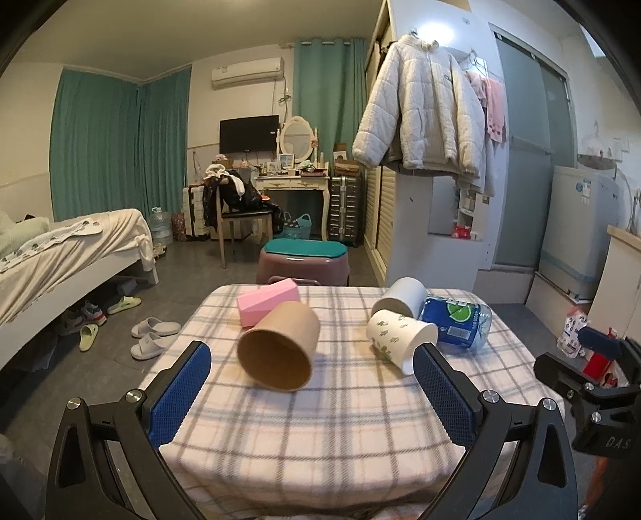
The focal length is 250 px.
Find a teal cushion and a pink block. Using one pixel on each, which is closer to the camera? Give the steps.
Teal cushion: at (279, 246), depth: about 92.5 cm
Pink block: at (257, 304), depth: about 36.5 cm
Compare the depths: 36.5 < 92.5
Closer to the camera: pink block
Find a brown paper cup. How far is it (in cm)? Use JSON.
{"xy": [277, 351], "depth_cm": 31.4}
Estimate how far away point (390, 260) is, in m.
1.336
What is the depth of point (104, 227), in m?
1.077
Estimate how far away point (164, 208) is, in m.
2.994
